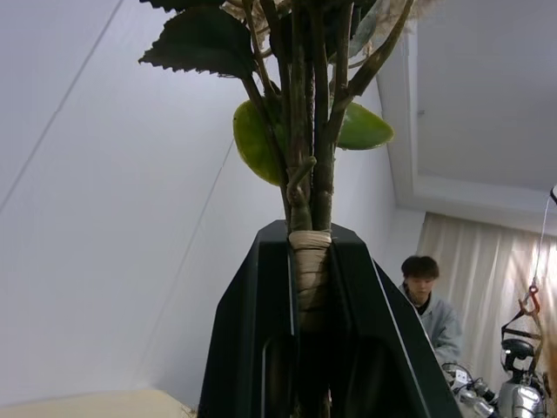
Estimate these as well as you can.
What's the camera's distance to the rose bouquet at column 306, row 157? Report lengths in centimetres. about 9.0 cm
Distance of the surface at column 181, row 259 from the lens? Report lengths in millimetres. about 820 mm
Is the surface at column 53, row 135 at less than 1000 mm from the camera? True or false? true
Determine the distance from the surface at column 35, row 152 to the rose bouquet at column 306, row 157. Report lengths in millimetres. about 543 mm
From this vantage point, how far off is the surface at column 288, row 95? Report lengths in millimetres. about 97 mm
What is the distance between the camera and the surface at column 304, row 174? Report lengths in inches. about 3.4 in
